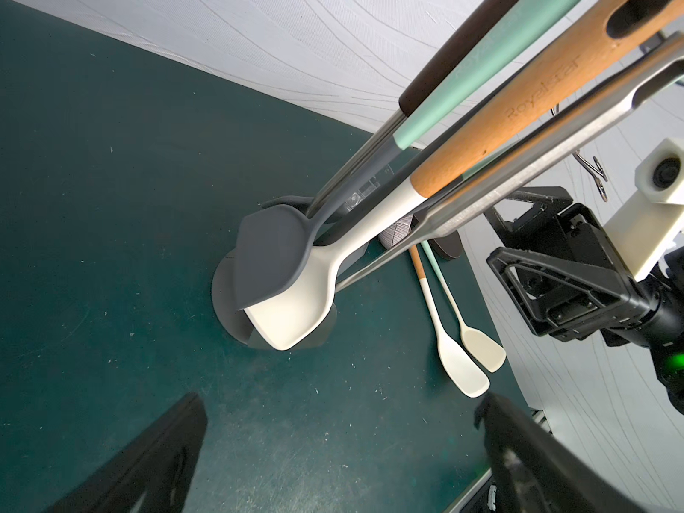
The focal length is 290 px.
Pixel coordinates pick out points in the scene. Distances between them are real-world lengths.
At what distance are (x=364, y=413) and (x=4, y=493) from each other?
35.1cm

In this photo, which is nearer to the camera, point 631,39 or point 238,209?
point 631,39

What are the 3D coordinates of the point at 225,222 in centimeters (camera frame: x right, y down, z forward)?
(-16.3, -4.5, 40.2)

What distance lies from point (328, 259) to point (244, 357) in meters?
0.187

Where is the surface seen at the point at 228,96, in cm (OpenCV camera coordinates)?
(-19.3, -25.6, 48.3)

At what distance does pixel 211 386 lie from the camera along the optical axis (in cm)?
32.4

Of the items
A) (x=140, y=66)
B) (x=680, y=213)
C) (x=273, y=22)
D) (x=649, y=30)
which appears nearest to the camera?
(x=649, y=30)

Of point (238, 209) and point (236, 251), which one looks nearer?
point (236, 251)

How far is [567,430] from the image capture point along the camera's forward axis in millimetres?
659

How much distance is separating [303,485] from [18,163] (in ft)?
1.461

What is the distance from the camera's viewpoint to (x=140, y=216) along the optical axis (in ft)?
1.122

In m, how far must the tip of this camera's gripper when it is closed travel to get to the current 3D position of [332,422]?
0.332

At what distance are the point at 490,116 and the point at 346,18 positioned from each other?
18.30 inches

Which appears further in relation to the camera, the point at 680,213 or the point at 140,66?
the point at 140,66

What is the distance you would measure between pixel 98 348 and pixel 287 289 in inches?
7.73

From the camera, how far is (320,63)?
1.741 feet

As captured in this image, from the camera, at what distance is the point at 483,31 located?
5.31 inches

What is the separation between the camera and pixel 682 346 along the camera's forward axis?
0.744ft

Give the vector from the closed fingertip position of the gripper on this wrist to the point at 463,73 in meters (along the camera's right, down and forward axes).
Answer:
(0.058, -0.131, 0.040)

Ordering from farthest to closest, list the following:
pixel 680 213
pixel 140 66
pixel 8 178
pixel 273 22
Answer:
pixel 273 22 → pixel 140 66 → pixel 8 178 → pixel 680 213

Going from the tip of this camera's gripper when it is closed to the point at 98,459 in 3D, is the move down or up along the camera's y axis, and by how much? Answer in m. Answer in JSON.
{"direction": "down", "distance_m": 0.117}

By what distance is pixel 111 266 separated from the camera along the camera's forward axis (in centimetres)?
30.8

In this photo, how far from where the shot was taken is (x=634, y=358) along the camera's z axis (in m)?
0.568

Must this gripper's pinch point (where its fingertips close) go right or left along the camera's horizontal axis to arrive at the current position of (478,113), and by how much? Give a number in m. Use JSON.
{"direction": "right", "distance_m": 0.067}

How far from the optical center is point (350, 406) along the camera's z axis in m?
0.412

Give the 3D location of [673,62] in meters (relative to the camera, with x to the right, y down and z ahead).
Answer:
(0.128, -0.070, 0.108)

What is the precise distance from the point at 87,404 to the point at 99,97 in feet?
1.112
